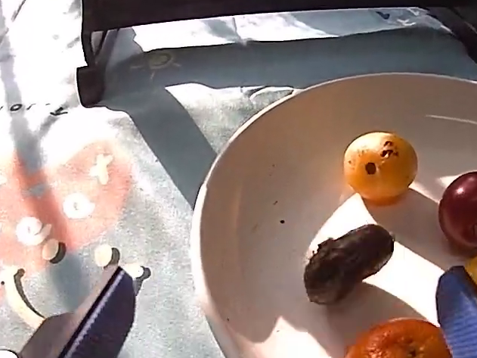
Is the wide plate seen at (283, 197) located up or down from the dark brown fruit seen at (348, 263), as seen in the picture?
up

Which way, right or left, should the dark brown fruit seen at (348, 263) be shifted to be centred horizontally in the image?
left

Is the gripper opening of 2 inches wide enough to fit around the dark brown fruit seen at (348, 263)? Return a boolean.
True

